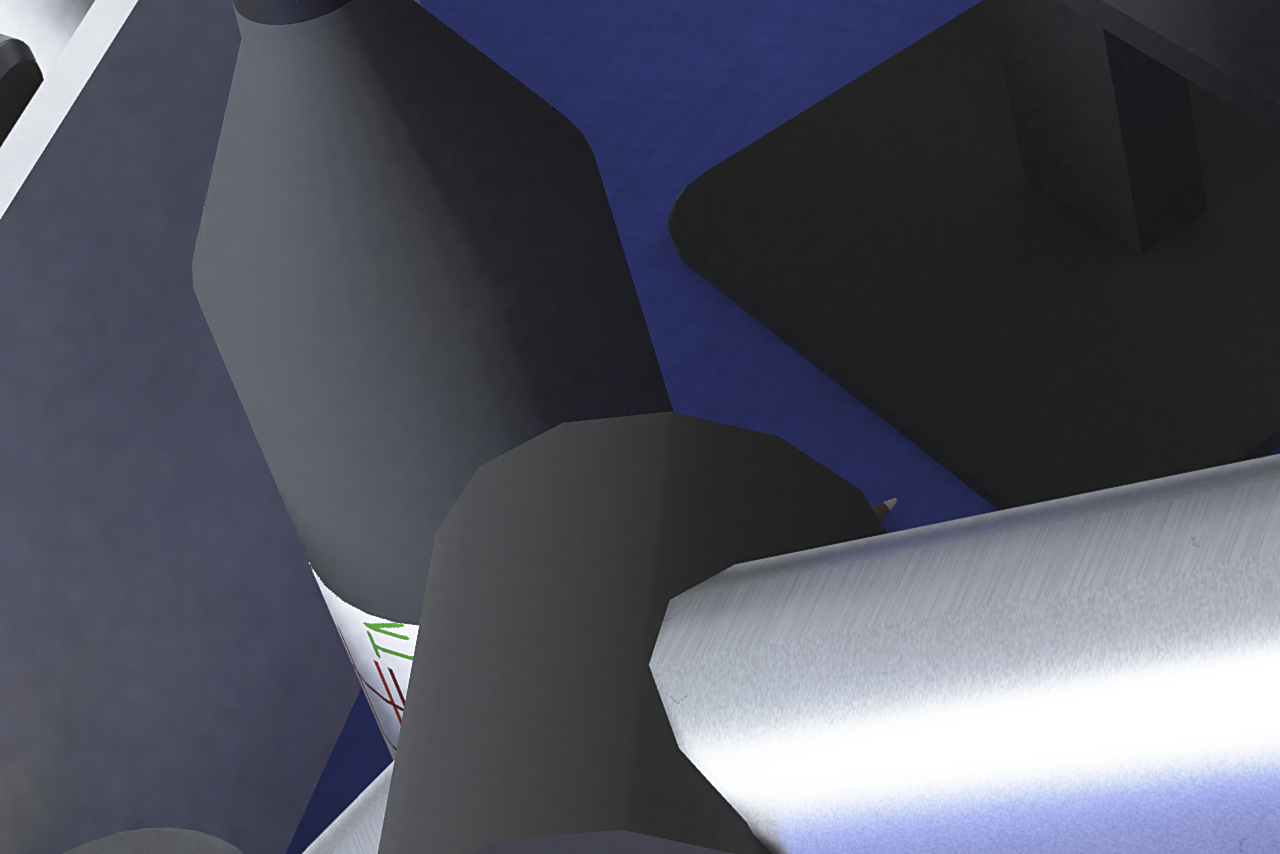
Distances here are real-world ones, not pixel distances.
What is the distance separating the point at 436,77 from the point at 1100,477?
12.27 inches

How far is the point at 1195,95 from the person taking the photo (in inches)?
40.24

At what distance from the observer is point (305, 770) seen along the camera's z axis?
0.904 m

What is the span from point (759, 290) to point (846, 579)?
48.2cm

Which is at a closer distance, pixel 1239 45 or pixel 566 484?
pixel 566 484

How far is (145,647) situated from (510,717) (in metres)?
0.297

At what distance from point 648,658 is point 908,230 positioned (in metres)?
0.480

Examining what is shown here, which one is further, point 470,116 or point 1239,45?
point 1239,45

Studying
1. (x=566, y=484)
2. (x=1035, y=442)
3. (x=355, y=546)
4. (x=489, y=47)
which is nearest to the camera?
(x=566, y=484)

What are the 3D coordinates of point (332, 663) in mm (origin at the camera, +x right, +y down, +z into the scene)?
(-84, 65, 917)

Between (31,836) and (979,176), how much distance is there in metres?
0.384

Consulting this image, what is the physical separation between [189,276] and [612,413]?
0.173 meters

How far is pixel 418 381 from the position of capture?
67.0cm

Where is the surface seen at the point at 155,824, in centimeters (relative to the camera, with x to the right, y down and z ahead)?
(-12.0, 9.8, 82.9)

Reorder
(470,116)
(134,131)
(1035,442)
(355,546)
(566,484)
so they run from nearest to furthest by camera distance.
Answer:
(566,484), (470,116), (355,546), (134,131), (1035,442)

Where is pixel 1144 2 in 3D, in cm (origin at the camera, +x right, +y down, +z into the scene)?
(13.1, -11.1, 87.1)

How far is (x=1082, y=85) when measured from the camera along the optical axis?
94.9 centimetres

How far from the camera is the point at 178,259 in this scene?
829 millimetres

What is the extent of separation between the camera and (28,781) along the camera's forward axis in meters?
0.773

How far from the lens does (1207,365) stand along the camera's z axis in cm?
93.5

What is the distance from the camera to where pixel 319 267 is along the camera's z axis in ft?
2.175

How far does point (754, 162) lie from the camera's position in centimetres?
104.9

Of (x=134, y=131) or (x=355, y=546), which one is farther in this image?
(x=134, y=131)
